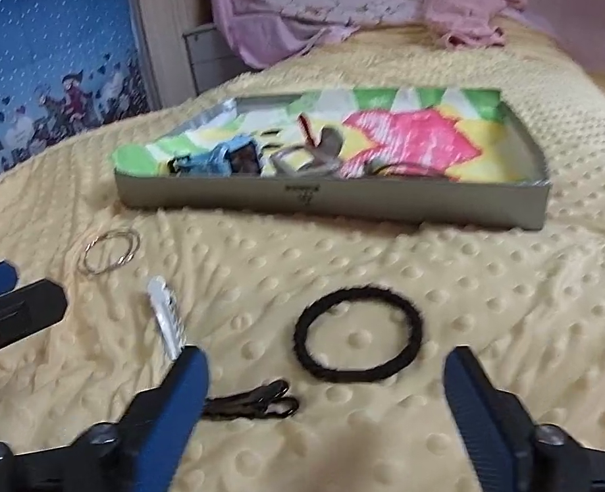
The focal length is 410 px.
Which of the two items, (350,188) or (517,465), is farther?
(350,188)

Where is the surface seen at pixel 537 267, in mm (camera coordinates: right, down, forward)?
(130, 12, 198)

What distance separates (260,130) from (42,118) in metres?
0.783

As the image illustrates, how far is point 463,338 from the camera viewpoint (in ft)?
0.540

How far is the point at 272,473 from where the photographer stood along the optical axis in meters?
0.122

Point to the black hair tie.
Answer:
(359, 336)

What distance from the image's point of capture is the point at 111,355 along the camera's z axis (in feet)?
0.638

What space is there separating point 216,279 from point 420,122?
30.6 centimetres

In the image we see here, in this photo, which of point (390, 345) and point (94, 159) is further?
point (94, 159)

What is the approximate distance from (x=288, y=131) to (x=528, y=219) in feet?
0.959

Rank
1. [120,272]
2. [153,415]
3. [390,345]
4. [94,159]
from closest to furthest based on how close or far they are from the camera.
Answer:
[153,415] < [390,345] < [120,272] < [94,159]

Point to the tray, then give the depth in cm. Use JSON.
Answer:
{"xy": [333, 205], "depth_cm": 26.8}

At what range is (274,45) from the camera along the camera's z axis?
131.1 cm

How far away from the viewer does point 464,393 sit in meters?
0.093

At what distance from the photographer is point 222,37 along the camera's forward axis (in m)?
1.398

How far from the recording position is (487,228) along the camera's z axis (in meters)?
0.240

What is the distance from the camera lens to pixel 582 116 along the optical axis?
0.424 meters

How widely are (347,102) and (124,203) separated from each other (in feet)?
0.929

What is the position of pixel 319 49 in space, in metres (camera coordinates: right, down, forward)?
(0.048, -0.606, 1.142)
